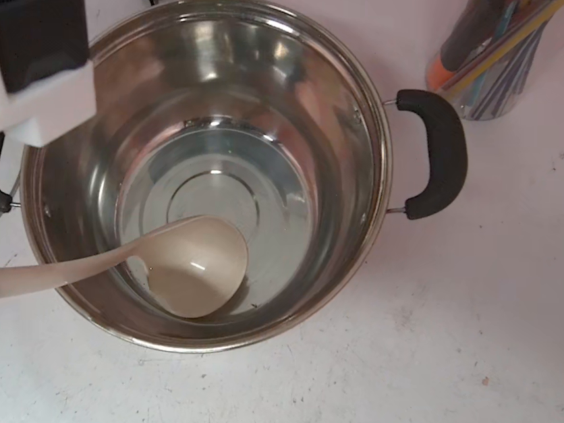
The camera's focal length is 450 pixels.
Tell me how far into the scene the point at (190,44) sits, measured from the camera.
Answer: Approx. 39.7cm
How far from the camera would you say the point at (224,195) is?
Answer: Approx. 43.9cm
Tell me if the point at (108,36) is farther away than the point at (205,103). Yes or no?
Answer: No
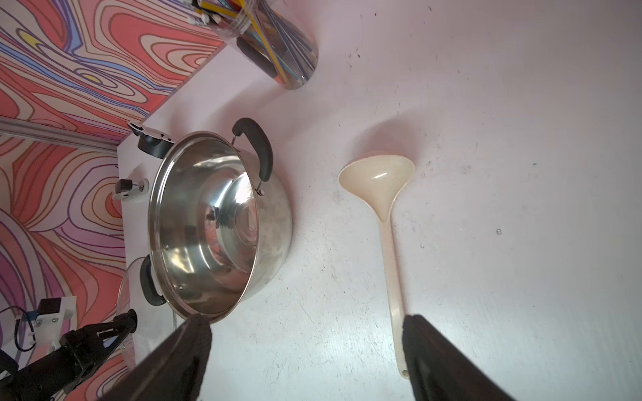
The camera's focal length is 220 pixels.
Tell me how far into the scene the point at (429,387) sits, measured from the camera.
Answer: Approx. 8.2cm
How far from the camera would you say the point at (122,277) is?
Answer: Approx. 71.8cm
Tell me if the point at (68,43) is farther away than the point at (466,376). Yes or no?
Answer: Yes
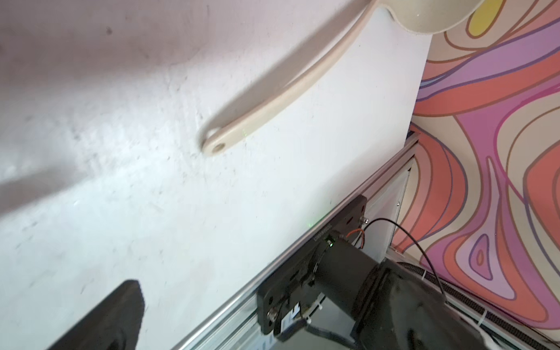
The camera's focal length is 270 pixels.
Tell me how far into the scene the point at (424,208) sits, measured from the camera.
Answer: Approx. 55.4cm
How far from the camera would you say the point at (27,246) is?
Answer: Approx. 11.9cm
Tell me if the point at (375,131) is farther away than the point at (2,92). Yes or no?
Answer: Yes
